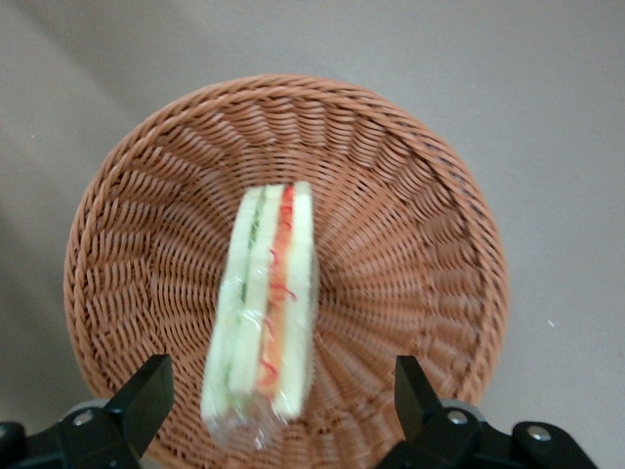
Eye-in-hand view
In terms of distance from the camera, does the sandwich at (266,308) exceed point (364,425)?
Nope.
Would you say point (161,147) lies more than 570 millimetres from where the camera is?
Nope.
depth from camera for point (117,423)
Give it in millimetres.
111
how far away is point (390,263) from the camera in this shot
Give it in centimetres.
28.1
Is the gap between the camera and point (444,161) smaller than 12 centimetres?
Nope.
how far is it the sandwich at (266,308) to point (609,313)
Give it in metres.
0.276
